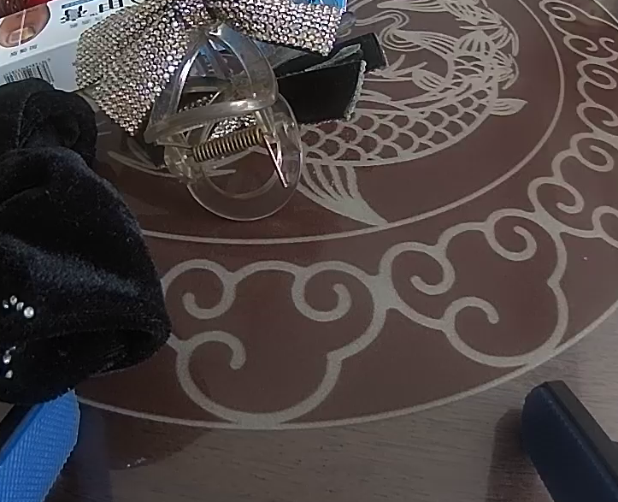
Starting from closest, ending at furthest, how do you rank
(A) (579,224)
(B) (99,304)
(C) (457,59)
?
1. (B) (99,304)
2. (A) (579,224)
3. (C) (457,59)

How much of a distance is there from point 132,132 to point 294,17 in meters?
0.049

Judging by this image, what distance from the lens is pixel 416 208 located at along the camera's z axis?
14.9 centimetres

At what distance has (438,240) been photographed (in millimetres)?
143

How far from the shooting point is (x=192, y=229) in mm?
143

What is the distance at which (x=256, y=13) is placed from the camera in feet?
0.386

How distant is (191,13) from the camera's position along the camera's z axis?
4.70 inches

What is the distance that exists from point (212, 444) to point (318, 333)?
37mm

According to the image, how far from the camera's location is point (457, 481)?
10.6 centimetres

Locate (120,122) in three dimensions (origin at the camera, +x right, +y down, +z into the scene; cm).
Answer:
(-4.8, -3.2, 12.5)

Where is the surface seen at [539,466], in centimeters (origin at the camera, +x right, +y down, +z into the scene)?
(5.0, 4.7, 9.9)

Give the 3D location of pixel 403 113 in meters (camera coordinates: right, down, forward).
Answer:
(0.032, -0.046, 0.172)

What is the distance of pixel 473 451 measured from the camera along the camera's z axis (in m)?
0.110

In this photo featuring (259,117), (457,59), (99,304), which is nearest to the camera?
(99,304)

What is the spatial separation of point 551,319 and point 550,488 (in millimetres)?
50

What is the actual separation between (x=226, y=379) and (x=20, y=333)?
0.182 feet

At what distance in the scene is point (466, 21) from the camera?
0.685 feet

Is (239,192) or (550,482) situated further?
(239,192)

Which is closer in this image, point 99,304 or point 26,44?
point 99,304

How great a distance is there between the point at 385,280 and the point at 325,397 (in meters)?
0.035

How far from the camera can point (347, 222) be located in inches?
5.72
